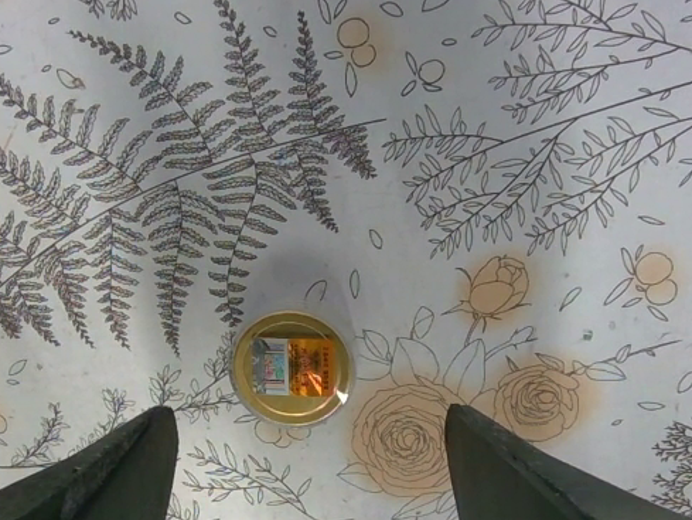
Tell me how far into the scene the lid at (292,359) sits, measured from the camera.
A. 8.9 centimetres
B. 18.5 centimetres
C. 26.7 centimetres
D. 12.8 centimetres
B.
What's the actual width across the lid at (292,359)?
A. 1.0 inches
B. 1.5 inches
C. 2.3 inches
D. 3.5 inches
B.
